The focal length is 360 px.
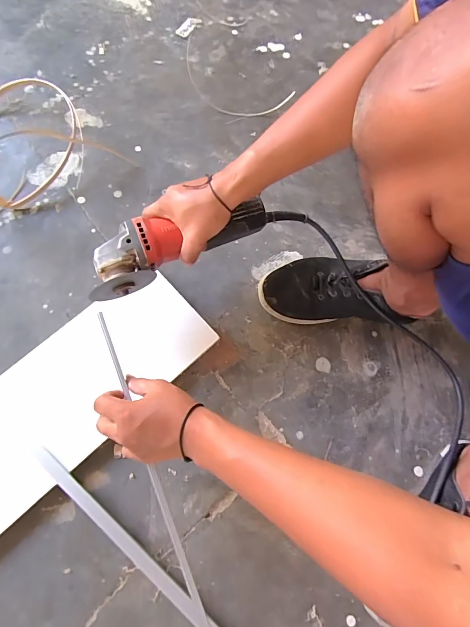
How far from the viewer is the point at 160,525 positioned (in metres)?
0.48

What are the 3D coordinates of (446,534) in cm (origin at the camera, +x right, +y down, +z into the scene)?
(13.2, 14.1, 24.7)

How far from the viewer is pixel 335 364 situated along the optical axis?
579mm

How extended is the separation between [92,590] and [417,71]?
2.040 feet

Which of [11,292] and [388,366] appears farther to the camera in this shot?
[388,366]

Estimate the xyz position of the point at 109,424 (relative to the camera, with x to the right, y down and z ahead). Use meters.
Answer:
(-0.139, 0.119, 0.375)

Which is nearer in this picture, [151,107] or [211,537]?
[211,537]

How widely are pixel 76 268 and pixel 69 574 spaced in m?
0.43

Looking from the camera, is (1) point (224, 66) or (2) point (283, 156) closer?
(2) point (283, 156)

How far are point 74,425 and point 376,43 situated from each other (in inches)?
22.18

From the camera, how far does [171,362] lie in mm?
529

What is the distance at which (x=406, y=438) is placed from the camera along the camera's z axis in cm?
56.8

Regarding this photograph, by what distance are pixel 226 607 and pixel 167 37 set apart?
0.99 m

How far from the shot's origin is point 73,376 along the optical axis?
503 mm

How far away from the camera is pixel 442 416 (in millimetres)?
584

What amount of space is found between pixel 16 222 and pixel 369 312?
1.939 feet

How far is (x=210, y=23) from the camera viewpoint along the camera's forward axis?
74.2 centimetres

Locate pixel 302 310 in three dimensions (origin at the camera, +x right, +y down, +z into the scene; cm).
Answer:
(9.8, -0.5, 55.8)

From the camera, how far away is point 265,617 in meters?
0.48

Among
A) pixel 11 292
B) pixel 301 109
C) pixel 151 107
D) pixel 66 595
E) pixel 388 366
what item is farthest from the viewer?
pixel 151 107

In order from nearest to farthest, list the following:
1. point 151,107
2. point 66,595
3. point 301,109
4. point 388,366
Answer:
1. point 301,109
2. point 66,595
3. point 388,366
4. point 151,107

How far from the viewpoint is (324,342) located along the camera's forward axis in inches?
23.13

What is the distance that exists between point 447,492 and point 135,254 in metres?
0.49
